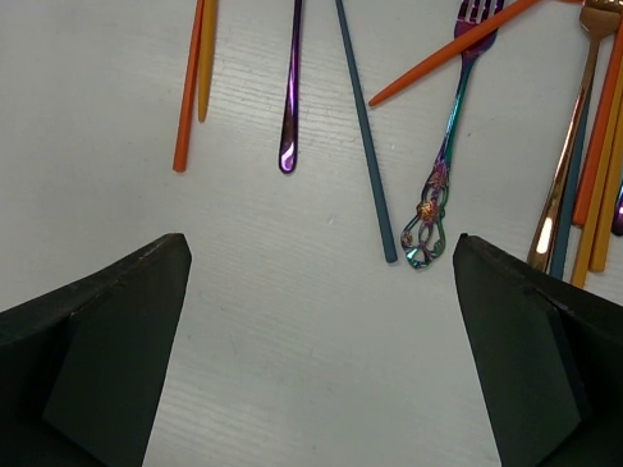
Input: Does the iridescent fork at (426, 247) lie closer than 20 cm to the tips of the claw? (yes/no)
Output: yes
